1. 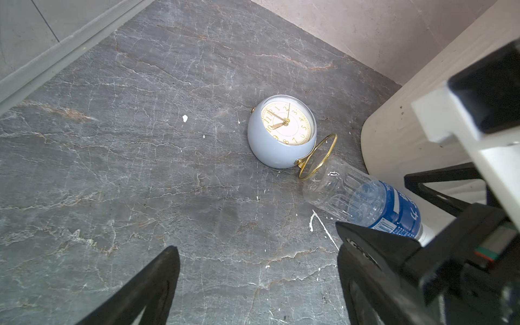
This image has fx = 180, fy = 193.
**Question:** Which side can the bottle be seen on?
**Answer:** Right

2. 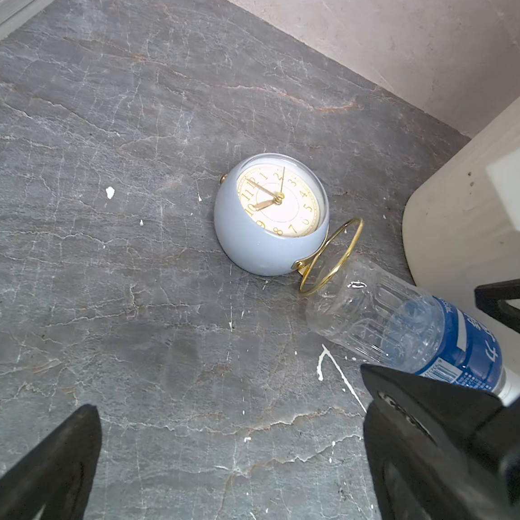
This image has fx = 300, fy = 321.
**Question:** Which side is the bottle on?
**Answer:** Right

